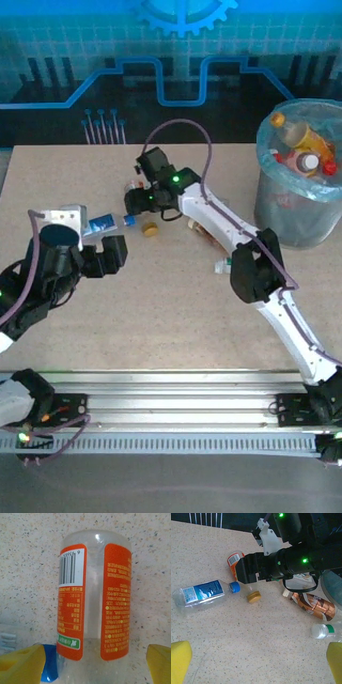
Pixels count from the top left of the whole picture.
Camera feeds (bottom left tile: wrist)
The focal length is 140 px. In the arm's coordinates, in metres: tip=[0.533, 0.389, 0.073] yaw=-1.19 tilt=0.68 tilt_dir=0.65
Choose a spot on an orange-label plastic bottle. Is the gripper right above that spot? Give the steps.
Orange-label plastic bottle: pixel (93, 602)
Going straight down, the gripper lands at: (95, 651)
Offset right in the image ≈ 0.001 m
Offset up in the image ≈ 0.031 m
Image right, in the arm's axes = (cos(yaw), sin(yaw)) = (cos(-1.19), sin(-1.19)) = (0.372, -0.928)
Image up, in the arm's axes = (-sin(yaw), cos(yaw)) = (0.928, 0.372)
Move = offset right * image right + offset up * image up = 0.001 * (0.372, -0.928) + 0.031 * (0.928, 0.372) = (0.029, 0.011) m
Target = tip + move = (0.533, 0.389) + (0.029, 0.011) = (0.562, 0.400) m
Distance to move = sqrt(0.029^2 + 0.011^2) = 0.031 m
Lined up (within 0.02 m)? 0.031 >= 0.02, so no
